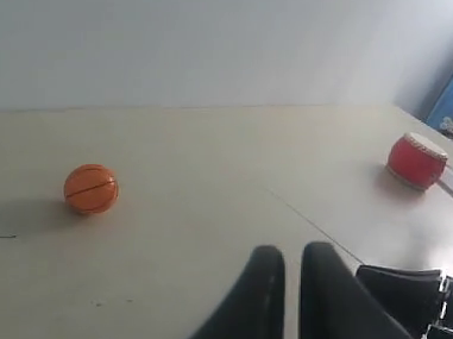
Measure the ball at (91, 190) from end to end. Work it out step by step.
Physical span ~ 5.8 cm
Edge pixels: (91, 164), (91, 213)
Span in the image = 213 - 164 = 49 px
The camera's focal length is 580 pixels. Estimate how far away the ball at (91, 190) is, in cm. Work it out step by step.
Depth = focal length * physical span / span in the image = 580 * 5.8 / 49 = 68.7 cm
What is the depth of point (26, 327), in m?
0.516
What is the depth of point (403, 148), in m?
1.355
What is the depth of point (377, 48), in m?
1.708
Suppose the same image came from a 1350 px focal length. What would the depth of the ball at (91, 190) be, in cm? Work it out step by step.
Depth = focal length * physical span / span in the image = 1350 * 5.8 / 49 = 159.8 cm
